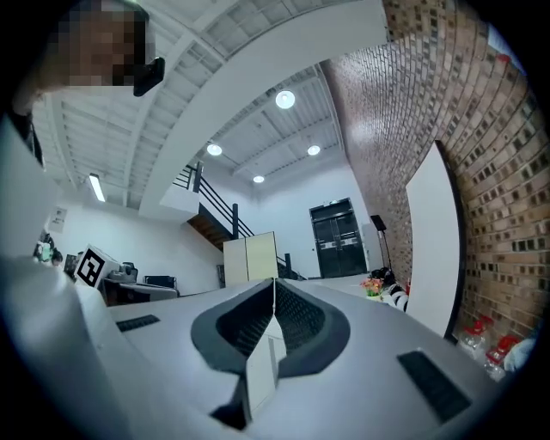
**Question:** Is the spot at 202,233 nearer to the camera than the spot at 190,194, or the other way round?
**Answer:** spot at 190,194

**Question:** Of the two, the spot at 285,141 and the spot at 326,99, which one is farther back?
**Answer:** spot at 285,141

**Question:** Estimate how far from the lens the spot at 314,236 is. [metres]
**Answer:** 5.75

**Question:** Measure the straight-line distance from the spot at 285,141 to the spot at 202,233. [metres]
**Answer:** 5.04

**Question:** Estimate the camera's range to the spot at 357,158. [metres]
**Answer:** 3.64

